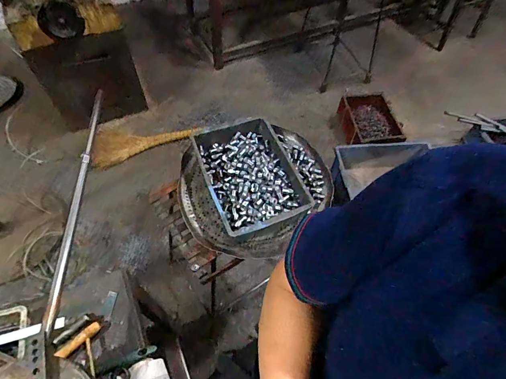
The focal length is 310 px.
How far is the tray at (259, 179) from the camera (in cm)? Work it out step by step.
Opposite edges: (229, 125), (272, 225)
Actual size ≈ 26.4 cm
Size in pixels = sqrt((272 - 229)^2 + (225 - 125)^2) = 109 px
Depth = focal length * actual size / size in pixels = 310 * 26.4 / 109 = 75.1 cm
